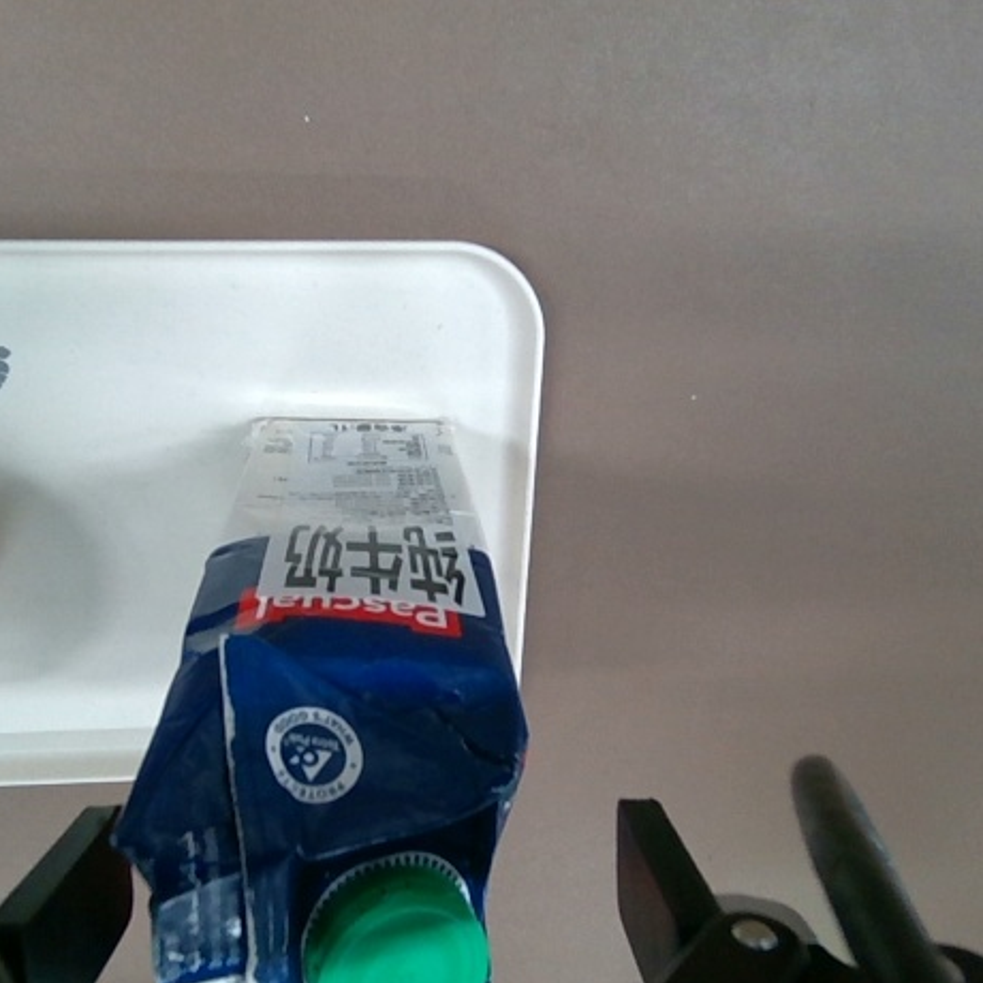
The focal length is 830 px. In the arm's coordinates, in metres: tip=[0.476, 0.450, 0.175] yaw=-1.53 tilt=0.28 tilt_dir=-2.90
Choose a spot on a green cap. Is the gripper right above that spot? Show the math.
Green cap: pixel (396, 949)
Going straight down, the gripper lands at: (373, 815)
Offset right in the image ≈ 0.003 m
Offset up in the image ≈ 0.008 m (as if seen from straight overhead; perspective puts the point's pixel below the landing spot)
Image right, in the arm's axes = (cos(yaw), sin(yaw)) = (cos(-1.53), sin(-1.53)) = (0.041, -0.999)
Image up, in the arm's axes = (-sin(yaw), cos(yaw)) = (0.999, 0.041)
Move = offset right * image right + offset up * image up = 0.003 * (0.041, -0.999) + 0.008 * (0.999, 0.041) = (0.008, -0.003) m
Target = tip + move = (0.476, 0.450) + (0.008, -0.003) = (0.484, 0.447) m
Length of the move = sqrt(0.008^2 + (-0.003)^2) = 0.009 m
Lined up (within 0.02 m)? 0.009 < 0.02, so yes
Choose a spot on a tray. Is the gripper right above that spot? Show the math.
Tray: pixel (84, 383)
Going straight down, the gripper lands at: (373, 815)
Offset right in the image ≈ -0.100 m
Offset up in the image ≈ 0.049 m
Image right, in the arm's axes = (cos(yaw), sin(yaw)) = (cos(-1.53), sin(-1.53)) = (0.041, -0.999)
Image up, in the arm's axes = (-sin(yaw), cos(yaw)) = (0.999, 0.041)
Move = offset right * image right + offset up * image up = -0.100 * (0.041, -0.999) + 0.049 * (0.999, 0.041) = (0.045, 0.102) m
Target = tip + move = (0.476, 0.450) + (0.045, 0.102) = (0.521, 0.552) m
Length of the move = sqrt(0.045^2 + 0.102^2) = 0.111 m
Lined up (within 0.02 m)? 0.111 >= 0.02, so no
